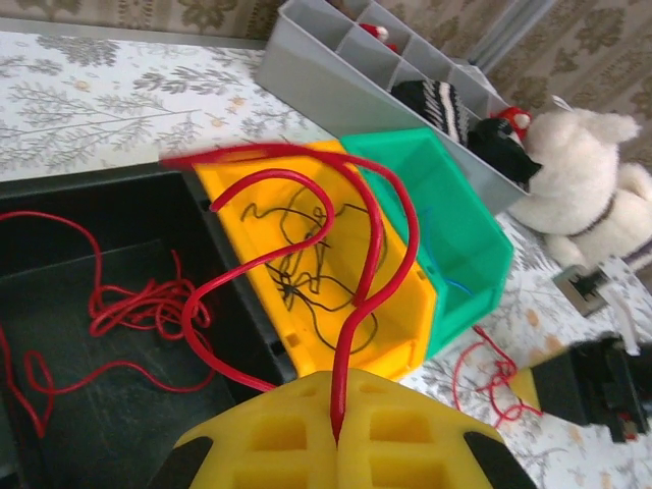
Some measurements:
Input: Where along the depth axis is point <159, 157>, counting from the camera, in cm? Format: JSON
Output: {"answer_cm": 31.8}
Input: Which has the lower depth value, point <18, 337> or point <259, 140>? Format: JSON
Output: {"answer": "point <18, 337>"}
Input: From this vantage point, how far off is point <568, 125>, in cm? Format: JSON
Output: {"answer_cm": 44.1}
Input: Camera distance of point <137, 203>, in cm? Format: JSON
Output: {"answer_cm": 22.9}
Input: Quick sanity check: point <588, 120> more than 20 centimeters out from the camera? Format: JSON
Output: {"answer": true}
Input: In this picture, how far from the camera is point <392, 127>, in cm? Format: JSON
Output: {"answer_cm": 39.9}
